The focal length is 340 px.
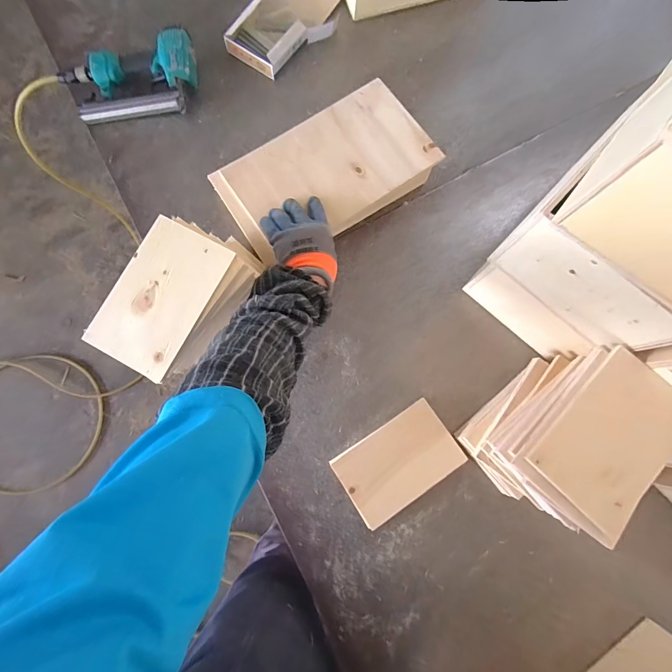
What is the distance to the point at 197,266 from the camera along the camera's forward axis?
1.392 ft

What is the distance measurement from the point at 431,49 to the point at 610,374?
0.746 meters

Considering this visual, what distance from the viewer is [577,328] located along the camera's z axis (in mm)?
477

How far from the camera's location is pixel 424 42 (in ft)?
2.425

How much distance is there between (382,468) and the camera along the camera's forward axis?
0.545 m

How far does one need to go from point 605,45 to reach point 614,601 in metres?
1.044

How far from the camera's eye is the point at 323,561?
54.5cm

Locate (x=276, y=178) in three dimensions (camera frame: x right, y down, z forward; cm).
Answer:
(-10.5, -27.6, 59.0)

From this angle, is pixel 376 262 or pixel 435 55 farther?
pixel 435 55

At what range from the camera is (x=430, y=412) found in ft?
1.815

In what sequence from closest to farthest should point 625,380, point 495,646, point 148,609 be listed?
point 148,609 < point 625,380 < point 495,646

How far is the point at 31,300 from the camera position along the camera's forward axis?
140.8 cm

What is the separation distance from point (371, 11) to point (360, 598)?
3.676 ft

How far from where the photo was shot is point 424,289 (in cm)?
61.0

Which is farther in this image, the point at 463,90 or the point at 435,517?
the point at 463,90

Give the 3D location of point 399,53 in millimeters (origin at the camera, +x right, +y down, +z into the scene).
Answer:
(134, -601, 724)

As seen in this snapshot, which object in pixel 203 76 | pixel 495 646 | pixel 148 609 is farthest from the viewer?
pixel 203 76

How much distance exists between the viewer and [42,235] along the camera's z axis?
140.2 centimetres

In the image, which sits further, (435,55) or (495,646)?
(435,55)

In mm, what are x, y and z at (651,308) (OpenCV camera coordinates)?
(332, -29, 375)

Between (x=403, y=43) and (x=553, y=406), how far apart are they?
30.96 inches

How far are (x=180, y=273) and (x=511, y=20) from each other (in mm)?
912

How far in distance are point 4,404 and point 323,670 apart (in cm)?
147.4
